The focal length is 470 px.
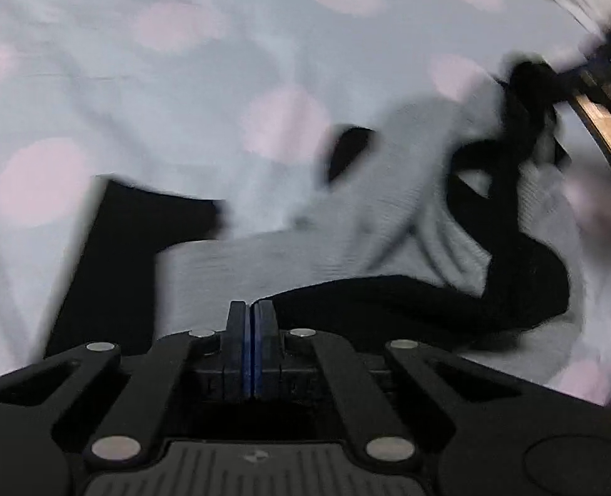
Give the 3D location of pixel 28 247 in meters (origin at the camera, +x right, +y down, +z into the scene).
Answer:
(-0.174, 0.004, 0.256)

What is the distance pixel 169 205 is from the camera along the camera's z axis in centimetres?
27.8

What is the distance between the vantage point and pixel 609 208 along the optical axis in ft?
1.129

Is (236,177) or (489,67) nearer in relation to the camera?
(236,177)

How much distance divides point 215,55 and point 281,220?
0.164 metres

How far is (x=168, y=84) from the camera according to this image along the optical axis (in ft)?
1.089

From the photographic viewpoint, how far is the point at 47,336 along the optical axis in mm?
234

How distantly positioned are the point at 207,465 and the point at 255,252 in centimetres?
21.6

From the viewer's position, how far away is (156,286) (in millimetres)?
255

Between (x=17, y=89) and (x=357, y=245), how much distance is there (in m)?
0.297

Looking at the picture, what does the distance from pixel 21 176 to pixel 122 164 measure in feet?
0.248

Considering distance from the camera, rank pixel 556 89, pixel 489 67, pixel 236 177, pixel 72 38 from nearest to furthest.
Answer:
pixel 556 89 → pixel 236 177 → pixel 72 38 → pixel 489 67

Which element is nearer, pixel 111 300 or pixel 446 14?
pixel 111 300

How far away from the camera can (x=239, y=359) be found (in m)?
0.099

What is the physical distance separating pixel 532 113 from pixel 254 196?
7.37 inches

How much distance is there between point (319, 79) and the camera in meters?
0.353

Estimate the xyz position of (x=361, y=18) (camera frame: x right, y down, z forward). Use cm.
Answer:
(5.8, -21.6, 40.0)

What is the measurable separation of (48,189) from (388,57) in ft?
0.981

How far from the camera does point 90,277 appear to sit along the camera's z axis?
25.1 cm

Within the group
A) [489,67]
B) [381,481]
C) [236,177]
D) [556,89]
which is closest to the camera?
[381,481]

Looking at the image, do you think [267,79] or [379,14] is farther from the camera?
[379,14]

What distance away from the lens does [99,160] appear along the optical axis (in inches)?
11.48

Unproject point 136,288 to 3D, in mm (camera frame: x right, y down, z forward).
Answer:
(-96, 25, 253)
